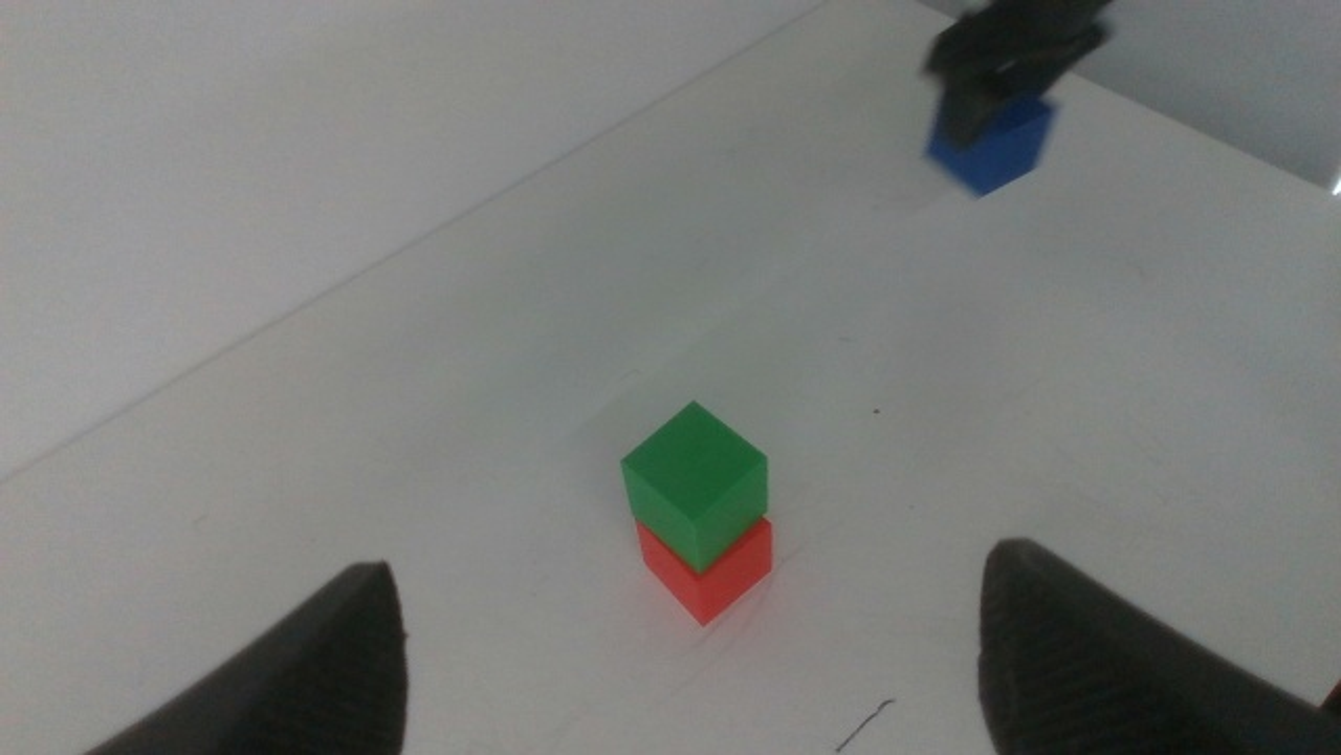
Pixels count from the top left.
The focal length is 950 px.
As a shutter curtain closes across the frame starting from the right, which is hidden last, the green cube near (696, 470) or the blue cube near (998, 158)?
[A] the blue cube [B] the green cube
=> B
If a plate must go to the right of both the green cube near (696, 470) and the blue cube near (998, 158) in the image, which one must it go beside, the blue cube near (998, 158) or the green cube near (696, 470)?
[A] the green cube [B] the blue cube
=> B
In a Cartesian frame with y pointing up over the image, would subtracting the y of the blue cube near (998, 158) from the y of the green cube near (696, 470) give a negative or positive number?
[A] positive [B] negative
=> B
